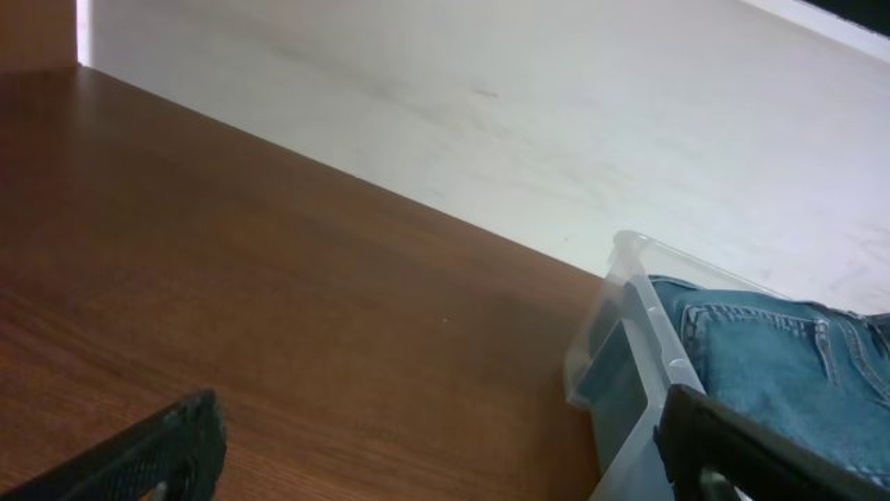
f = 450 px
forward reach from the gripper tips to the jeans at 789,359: 17.6 centimetres
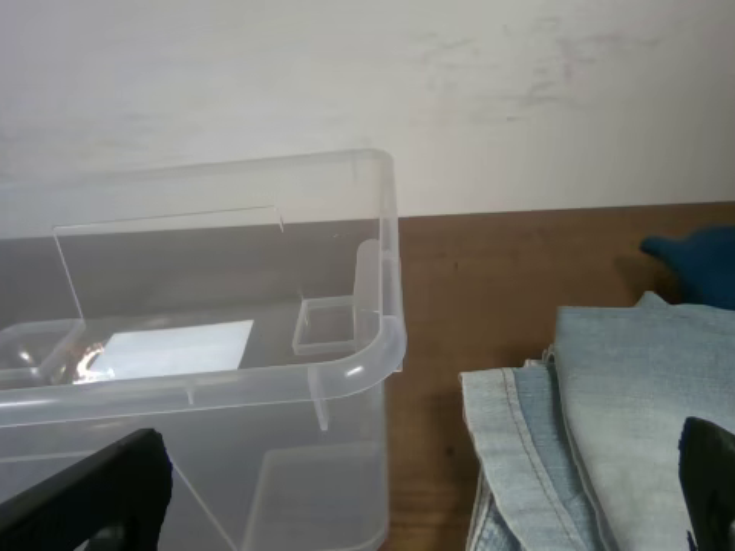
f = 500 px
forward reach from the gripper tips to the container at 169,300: 33.8 centimetres
